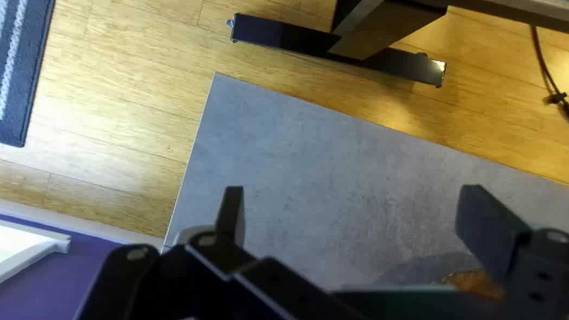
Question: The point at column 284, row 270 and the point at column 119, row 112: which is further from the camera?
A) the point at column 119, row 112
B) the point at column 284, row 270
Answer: A) the point at column 119, row 112

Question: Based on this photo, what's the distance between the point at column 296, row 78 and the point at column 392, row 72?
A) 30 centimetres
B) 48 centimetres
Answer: A) 30 centimetres

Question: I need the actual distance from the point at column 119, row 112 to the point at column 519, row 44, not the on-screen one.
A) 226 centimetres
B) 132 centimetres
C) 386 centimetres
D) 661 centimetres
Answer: B) 132 centimetres

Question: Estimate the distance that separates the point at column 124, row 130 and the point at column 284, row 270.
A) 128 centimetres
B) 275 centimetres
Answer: A) 128 centimetres

